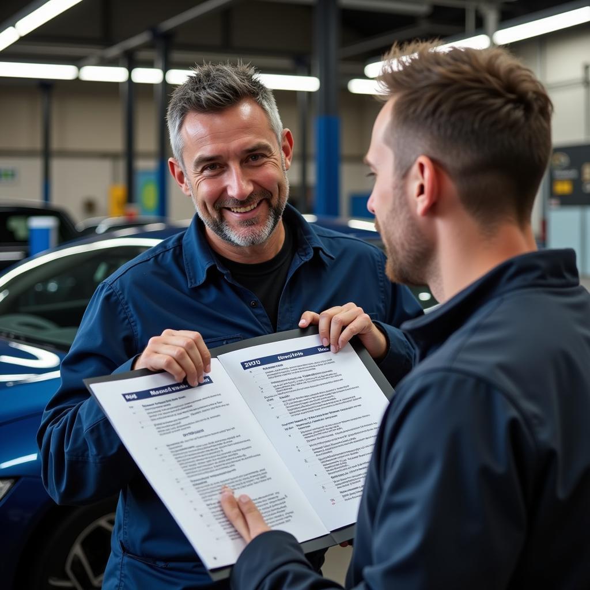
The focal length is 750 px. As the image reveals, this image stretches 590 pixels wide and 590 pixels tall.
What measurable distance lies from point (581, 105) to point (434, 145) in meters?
14.5

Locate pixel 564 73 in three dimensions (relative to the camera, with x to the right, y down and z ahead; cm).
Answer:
(522, -428, 1455)

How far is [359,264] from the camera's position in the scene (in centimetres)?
187

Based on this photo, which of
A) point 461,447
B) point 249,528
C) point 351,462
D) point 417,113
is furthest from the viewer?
point 351,462

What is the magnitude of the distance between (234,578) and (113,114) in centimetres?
1973

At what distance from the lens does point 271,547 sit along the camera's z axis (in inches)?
43.6

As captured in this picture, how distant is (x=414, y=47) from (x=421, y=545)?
79cm

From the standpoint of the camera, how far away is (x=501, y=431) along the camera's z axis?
2.74ft

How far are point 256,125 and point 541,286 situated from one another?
943mm

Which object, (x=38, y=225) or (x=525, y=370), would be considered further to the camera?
(x=38, y=225)

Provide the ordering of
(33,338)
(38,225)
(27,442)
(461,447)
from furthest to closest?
(38,225)
(33,338)
(27,442)
(461,447)

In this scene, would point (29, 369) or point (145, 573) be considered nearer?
point (145, 573)

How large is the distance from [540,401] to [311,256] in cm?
98

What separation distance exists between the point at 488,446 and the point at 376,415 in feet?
2.30

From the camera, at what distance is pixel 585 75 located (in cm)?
1390

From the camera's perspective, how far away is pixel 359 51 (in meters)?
16.8

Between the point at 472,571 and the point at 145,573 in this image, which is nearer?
the point at 472,571

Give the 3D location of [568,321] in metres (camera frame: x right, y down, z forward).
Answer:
(0.35, 0.03, 0.95)

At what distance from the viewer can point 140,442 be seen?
1.28m

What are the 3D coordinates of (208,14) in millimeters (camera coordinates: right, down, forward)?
(-1345, -4347, 11672)

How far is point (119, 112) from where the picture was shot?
1969 centimetres

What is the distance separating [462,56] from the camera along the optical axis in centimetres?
106

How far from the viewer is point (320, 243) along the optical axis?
5.98 ft
